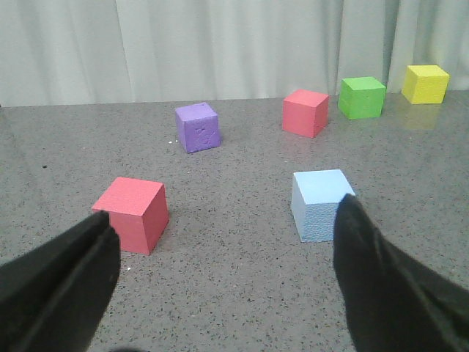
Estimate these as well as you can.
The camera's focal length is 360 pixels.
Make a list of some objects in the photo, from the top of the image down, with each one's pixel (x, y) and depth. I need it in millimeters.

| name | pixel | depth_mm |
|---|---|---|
| yellow cube | [423, 84] | 708 |
| green cube | [362, 97] | 661 |
| red cube | [305, 112] | 611 |
| purple cube | [197, 125] | 578 |
| light blue cube | [316, 196] | 402 |
| red cube | [137, 209] | 390 |

